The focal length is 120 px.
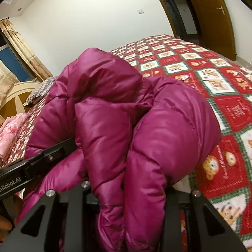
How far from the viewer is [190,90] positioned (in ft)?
0.331

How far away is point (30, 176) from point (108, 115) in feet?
0.359

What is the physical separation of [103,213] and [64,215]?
3.2 centimetres

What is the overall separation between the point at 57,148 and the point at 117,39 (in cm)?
215.9

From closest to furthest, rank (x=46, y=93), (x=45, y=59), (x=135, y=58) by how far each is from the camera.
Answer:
(x=135, y=58)
(x=46, y=93)
(x=45, y=59)

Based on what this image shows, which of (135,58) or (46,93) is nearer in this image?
(135,58)

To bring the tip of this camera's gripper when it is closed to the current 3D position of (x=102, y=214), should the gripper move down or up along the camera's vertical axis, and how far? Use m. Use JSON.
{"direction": "down", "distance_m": 0.020}

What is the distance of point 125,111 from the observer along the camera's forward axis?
0.114 meters

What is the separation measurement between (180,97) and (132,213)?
4.02 inches

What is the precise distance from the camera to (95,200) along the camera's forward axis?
7.4 cm

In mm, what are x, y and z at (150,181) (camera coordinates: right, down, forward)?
(16, 35, 68)

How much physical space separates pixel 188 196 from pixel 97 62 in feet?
0.532

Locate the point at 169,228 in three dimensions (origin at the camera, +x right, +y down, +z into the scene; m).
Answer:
(0.027, 0.059, 0.048)

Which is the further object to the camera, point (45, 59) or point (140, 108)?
point (45, 59)

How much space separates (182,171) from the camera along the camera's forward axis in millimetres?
77

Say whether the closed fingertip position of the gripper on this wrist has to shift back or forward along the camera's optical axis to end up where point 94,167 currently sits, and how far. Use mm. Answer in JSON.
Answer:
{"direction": "back", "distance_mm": 44}

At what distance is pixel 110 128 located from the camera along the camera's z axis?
0.094 meters

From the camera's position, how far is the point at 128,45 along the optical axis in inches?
38.60

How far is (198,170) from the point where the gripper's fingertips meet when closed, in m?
0.111

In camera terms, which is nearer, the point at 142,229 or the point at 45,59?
the point at 142,229

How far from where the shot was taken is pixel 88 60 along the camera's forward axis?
0.408ft

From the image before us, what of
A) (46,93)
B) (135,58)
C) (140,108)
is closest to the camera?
(140,108)

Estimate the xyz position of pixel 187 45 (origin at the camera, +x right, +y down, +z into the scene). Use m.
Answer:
(0.330, -0.429, 0.467)

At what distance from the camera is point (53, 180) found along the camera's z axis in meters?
0.096

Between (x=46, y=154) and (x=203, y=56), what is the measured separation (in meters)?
0.554

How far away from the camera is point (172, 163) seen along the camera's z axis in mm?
73

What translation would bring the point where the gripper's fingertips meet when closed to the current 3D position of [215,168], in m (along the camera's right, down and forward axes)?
(0.133, 0.015, 0.004)
